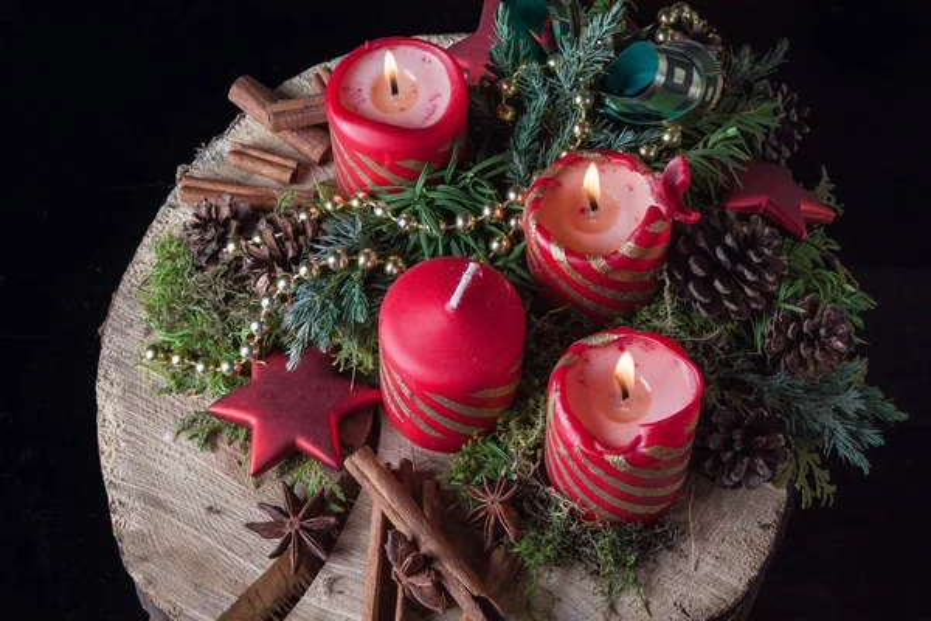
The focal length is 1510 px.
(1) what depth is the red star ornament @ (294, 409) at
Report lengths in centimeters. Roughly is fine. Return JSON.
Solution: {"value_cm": 64}
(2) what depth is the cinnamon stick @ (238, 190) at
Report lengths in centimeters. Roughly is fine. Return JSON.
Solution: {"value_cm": 71}
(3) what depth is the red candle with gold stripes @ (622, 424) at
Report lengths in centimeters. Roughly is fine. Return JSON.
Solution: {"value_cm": 59}
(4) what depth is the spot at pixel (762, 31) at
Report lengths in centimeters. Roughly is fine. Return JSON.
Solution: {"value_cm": 93}
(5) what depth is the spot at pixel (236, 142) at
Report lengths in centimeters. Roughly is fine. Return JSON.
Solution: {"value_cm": 74}
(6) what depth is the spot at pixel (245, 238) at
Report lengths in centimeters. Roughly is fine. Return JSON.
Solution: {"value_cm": 68}
